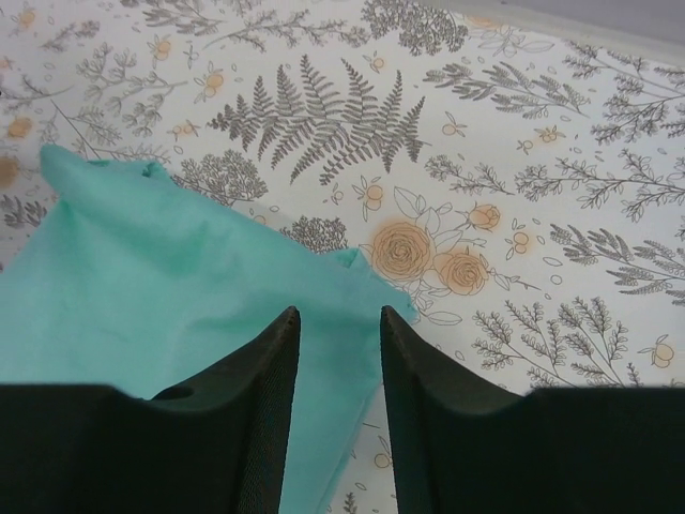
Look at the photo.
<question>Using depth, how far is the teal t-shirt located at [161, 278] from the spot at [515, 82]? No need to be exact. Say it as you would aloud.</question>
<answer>Twenty-seven centimetres</answer>
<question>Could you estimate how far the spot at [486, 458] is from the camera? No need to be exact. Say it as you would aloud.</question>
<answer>Five centimetres</answer>
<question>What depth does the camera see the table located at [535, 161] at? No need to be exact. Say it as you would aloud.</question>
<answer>Twenty-seven centimetres</answer>
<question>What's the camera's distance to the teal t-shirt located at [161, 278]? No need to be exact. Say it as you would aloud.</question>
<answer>Twenty-six centimetres</answer>
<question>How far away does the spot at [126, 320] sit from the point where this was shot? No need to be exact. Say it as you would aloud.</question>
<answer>Twenty-six centimetres</answer>
